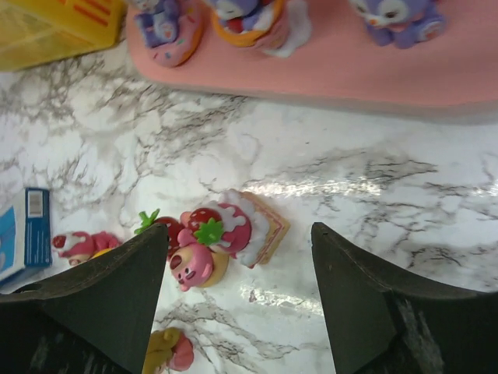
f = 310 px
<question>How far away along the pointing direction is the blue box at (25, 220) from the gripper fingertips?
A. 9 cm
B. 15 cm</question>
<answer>B</answer>
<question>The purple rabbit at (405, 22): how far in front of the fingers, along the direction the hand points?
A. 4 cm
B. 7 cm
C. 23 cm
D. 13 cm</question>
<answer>B</answer>
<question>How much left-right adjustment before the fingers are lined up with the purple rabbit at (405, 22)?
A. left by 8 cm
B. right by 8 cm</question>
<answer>B</answer>
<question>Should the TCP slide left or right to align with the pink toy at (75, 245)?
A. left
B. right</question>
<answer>A</answer>
